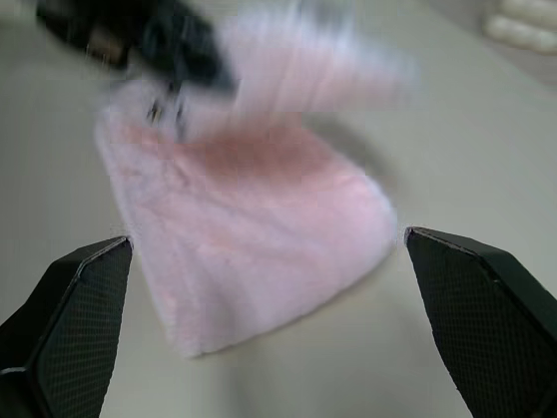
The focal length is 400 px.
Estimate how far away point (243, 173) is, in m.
0.25
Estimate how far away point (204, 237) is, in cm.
21.2
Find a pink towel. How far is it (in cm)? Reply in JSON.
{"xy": [254, 222], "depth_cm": 22.2}
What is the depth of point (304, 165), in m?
0.26
